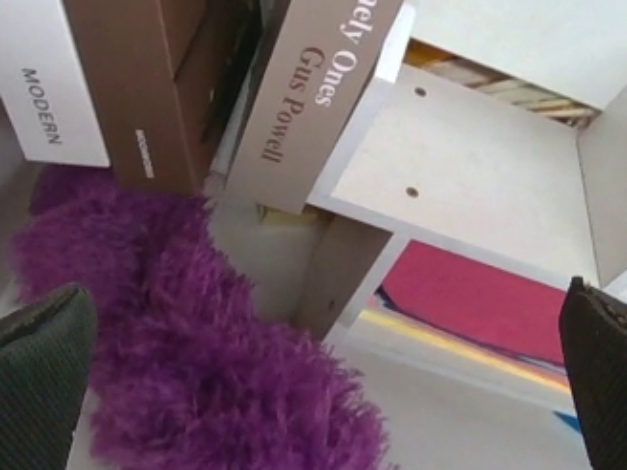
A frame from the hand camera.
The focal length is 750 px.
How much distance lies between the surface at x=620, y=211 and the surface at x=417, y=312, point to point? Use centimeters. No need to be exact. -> Roughly 15 cm
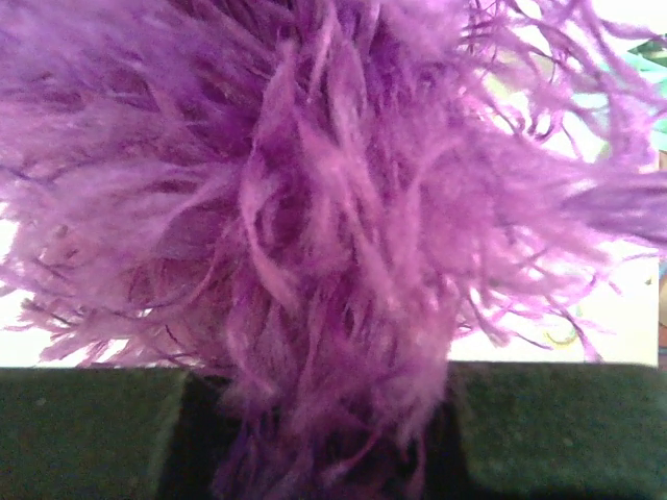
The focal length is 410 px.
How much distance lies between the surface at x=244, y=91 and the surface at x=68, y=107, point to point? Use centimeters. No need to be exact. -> Roughly 3 cm
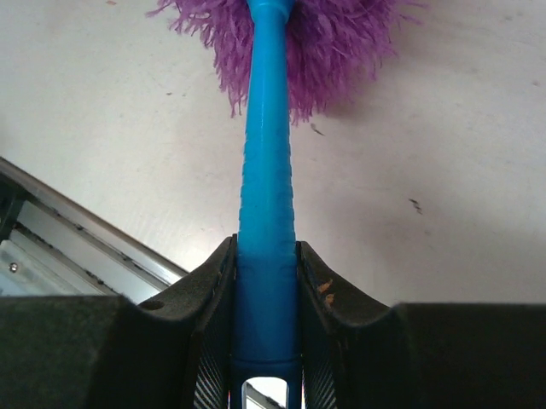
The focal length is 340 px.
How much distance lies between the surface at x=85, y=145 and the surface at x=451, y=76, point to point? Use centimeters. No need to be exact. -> Roughly 29 cm
